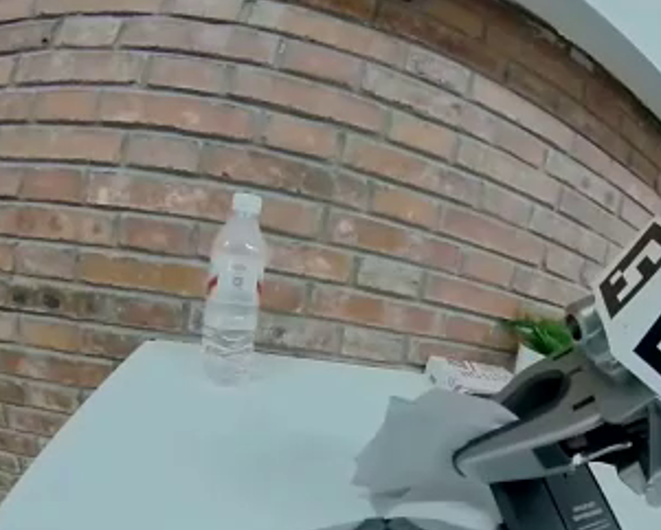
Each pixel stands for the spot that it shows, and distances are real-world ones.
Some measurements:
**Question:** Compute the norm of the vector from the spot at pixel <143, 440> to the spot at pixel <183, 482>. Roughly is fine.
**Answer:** Approximately 7 centimeters

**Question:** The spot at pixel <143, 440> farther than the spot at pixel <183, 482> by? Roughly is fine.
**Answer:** Approximately 4 centimeters

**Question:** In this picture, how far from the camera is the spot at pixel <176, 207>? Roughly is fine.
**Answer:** Approximately 49 centimeters

